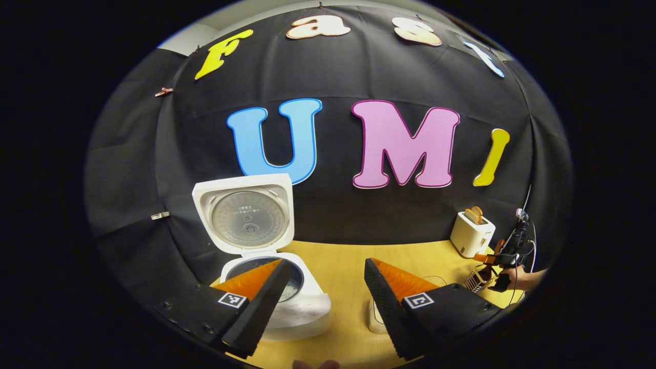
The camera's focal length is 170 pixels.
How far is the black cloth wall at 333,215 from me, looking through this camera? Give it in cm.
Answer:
Depth: 61.0 cm.
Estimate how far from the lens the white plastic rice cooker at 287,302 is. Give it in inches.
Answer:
That's 10.0 in.
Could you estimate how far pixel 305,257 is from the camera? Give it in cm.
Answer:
Somewhere near 63.1 cm.
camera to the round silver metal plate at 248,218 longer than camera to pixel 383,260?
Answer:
nope
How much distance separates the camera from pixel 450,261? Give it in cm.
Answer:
I'd say 46.3 cm.
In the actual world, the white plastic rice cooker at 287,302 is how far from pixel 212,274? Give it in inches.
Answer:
About 29.5 in.
